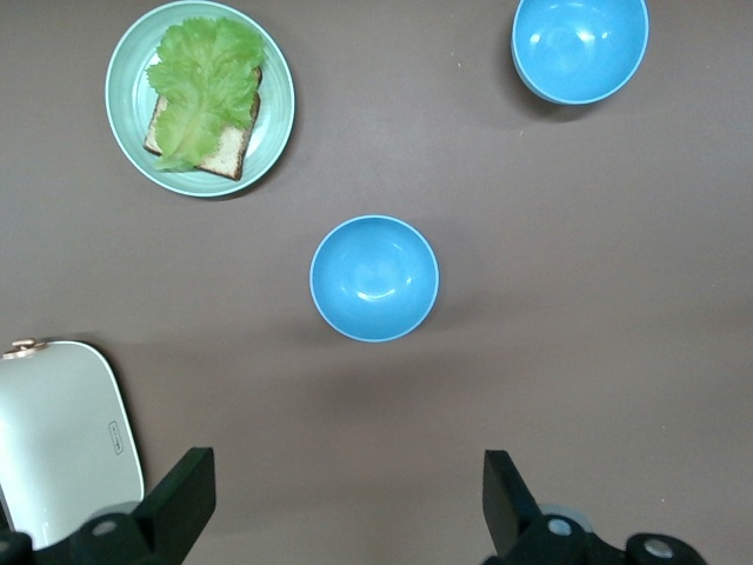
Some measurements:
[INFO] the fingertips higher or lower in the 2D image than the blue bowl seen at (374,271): lower
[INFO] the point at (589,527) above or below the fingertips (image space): below
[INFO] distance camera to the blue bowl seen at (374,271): 20.1 in
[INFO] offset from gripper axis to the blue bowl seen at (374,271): right by 0.1 in / up by 2.0 in
